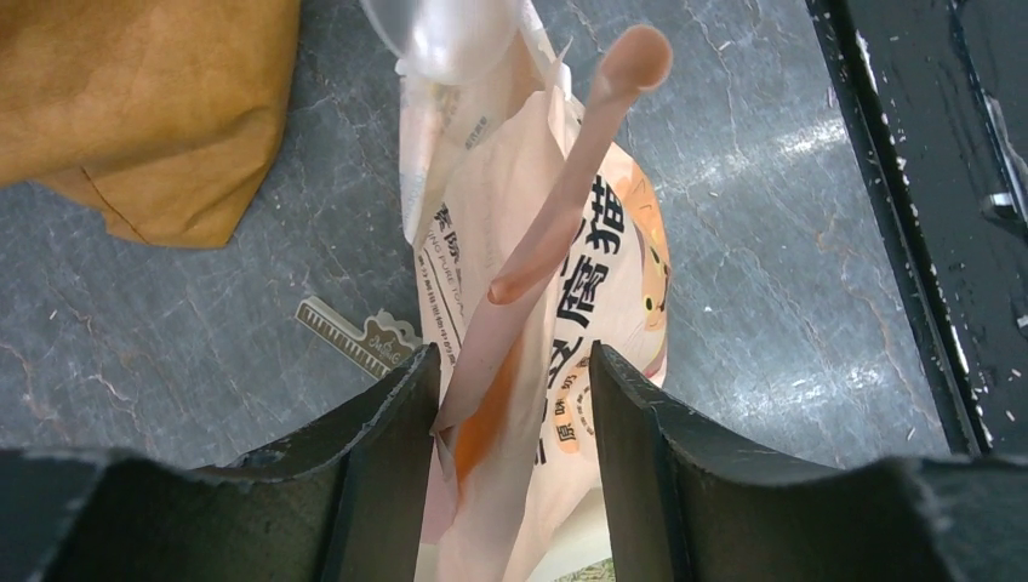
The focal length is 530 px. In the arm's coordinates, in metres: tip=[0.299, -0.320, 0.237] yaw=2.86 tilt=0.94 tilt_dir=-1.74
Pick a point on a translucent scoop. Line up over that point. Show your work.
Translucent scoop: pixel (447, 35)
Where the gripper would land: (522, 354)
Gap right in the image ≈ -0.030 m
Gap up in the image ≈ 0.113 m
Image right, in the arm's axes = (cos(yaw), sin(yaw)) = (cos(2.86), sin(2.86)) = (-0.961, 0.278)
Image up, in the arm's axes = (-sin(yaw), cos(yaw)) = (-0.278, -0.961)
Move = gap right * image right + gap up * image up = -0.030 * (-0.961, 0.278) + 0.113 * (-0.278, -0.961) = (-0.003, -0.117) m
Goal = tip + move = (0.299, -0.320) + (-0.003, -0.117) = (0.296, -0.437) m
Distance to move = sqrt((-0.003)^2 + (-0.117)^2) = 0.117 m
Lined up already (within 0.02 m)? 0.117 >= 0.02, so no
